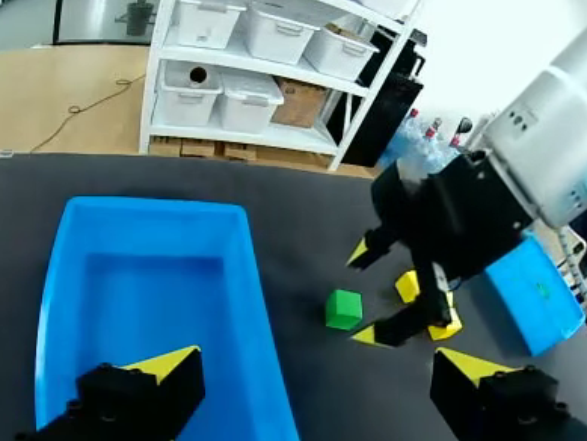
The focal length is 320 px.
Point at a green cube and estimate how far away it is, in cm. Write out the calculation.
Position in the image: (343, 308)
Endpoints: (325, 311), (362, 311)
Apparent size = 362 - 325 = 37 px
Real size: about 3.9 cm
Depth = focal length * real size / apparent size = 320 * 3.9 / 37 = 33.7 cm
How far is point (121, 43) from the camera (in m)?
1.992
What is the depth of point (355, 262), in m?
0.355
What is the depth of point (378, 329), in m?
0.268
